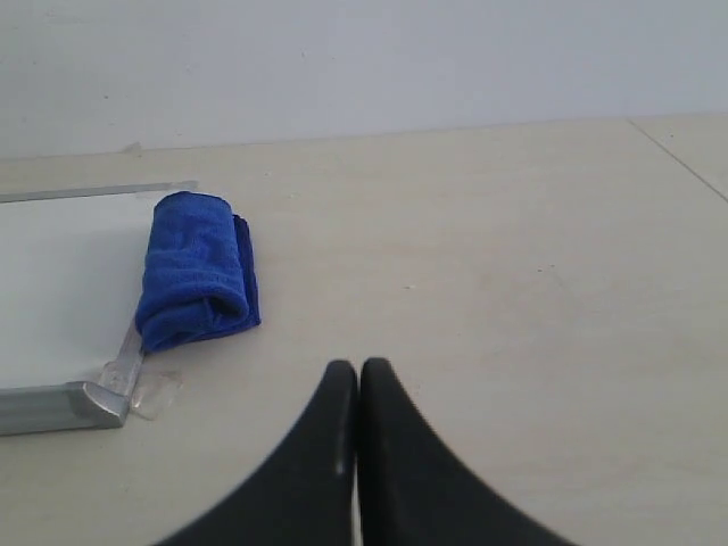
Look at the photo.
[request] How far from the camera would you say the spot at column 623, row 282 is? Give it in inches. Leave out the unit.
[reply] 17.0
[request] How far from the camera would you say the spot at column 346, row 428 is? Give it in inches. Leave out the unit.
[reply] 3.9
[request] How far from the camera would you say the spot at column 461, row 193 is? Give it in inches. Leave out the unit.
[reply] 22.0
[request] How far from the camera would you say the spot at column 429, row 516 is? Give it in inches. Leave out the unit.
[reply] 2.7
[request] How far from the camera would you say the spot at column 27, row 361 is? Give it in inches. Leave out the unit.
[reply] 15.3
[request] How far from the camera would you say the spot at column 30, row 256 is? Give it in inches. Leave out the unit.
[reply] 19.4
